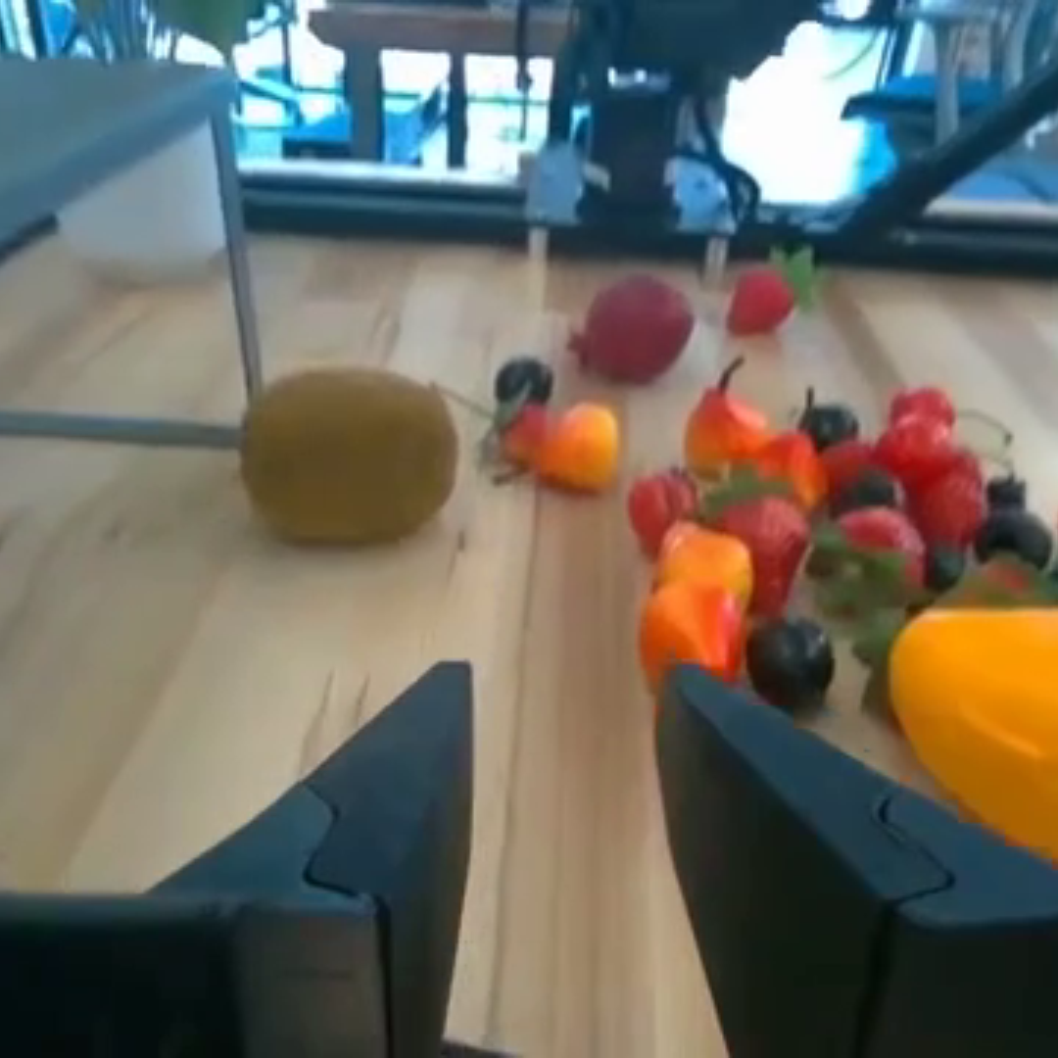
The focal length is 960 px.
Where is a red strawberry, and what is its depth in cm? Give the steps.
Pixel: (765, 518)
Edge pixels: (751, 500), (789, 593)
Size in the image = sqrt((789 - 751)^2 + (593 - 500)^2) = 100 px
True size: about 3.1 cm
Depth = focal length * true size / size in the image = 960 * 3.1 / 100 = 29.8 cm
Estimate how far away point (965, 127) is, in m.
0.548
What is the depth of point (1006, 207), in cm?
61.5
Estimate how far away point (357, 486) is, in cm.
30.5
